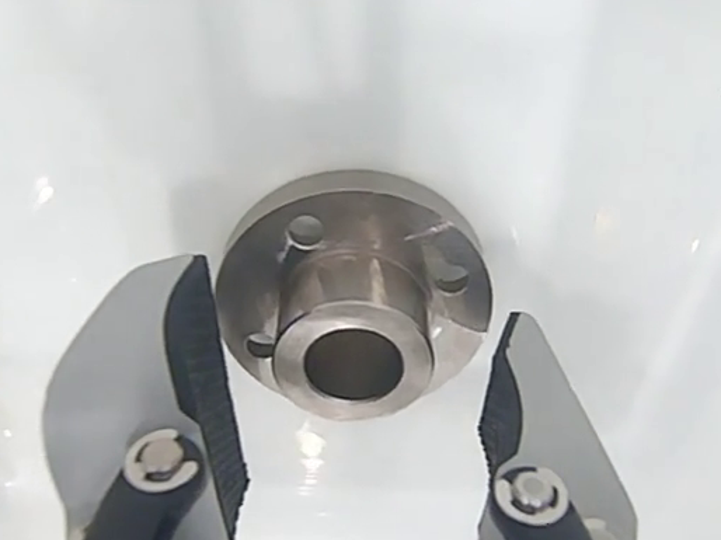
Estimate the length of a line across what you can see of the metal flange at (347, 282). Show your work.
True size ≈ 4.7 cm
Endpoints: (312, 176), (391, 413)
Apparent size = √((391 − 312)² + (413 − 176)²) = 250 px
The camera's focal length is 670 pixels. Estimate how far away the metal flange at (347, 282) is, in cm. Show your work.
Distance = focal length × true size ÷ apparent size = 670 × 4.7 ÷ 250 = 12.6 cm
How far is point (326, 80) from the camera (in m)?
0.115
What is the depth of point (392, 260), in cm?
12.5
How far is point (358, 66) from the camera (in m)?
0.114
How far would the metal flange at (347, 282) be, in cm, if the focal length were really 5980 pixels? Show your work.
Distance = focal length × true size ÷ apparent size = 5980 × 4.7 ÷ 250 = 112.4 cm
